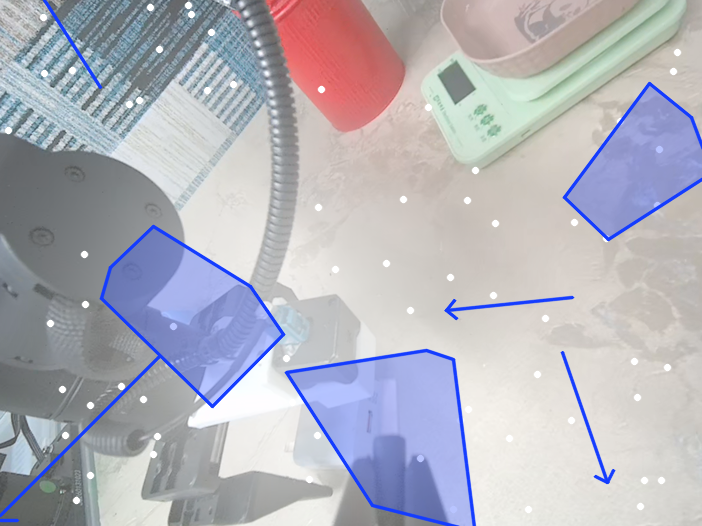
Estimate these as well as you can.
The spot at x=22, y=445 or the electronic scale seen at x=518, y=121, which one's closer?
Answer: The electronic scale seen at x=518, y=121.
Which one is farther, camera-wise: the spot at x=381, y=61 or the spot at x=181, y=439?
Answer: The spot at x=381, y=61.
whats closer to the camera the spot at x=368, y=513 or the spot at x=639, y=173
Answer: The spot at x=368, y=513.
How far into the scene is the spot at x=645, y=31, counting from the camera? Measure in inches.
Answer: ~10.7 inches.
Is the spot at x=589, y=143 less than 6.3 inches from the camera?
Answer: No.
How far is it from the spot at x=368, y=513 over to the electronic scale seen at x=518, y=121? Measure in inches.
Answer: ~11.7 inches.
